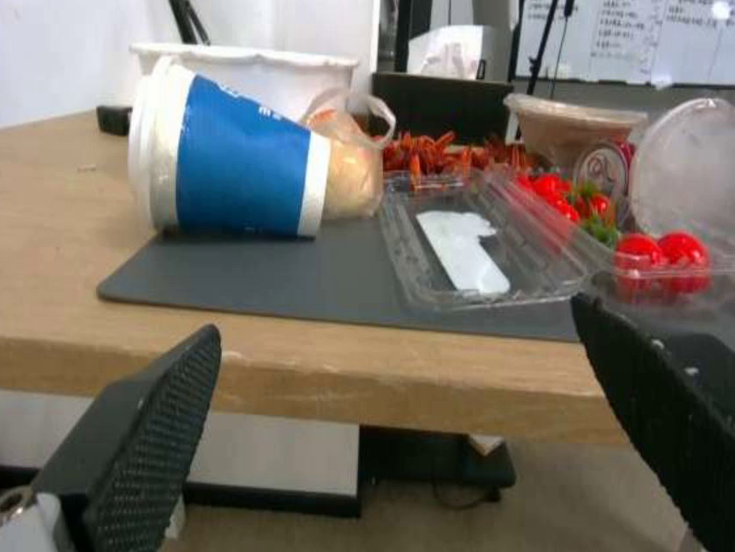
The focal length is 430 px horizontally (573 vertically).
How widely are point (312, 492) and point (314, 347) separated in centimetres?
92.6

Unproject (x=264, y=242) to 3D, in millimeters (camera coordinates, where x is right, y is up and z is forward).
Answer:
(-70, 17, 293)

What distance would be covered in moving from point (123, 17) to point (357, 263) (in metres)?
0.72

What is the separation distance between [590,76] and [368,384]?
2.72 meters

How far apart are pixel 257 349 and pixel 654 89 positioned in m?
3.18

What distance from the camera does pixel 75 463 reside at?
6.9 centimetres

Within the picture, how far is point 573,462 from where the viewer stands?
1.28 metres

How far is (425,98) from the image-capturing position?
26.68 inches

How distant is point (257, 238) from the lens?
0.976ft

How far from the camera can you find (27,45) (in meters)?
0.76

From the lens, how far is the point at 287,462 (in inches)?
40.04

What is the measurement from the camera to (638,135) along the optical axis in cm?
43.1

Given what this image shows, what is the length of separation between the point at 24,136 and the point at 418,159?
0.47 metres

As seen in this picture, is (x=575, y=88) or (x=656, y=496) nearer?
(x=656, y=496)

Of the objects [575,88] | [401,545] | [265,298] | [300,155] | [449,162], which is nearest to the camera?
[265,298]

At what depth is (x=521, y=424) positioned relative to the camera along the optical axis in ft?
0.65

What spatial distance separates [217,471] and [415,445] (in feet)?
1.70

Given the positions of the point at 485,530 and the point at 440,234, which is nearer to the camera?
the point at 440,234

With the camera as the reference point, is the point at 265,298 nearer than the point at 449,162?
Yes

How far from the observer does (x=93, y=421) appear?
77 millimetres

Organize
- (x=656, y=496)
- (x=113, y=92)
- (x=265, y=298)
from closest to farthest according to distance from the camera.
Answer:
(x=265, y=298) → (x=113, y=92) → (x=656, y=496)

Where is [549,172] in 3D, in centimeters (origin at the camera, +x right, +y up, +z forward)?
(17.6, 7.4, 41.8)

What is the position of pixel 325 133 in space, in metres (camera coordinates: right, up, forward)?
(-0.033, 0.084, 0.338)
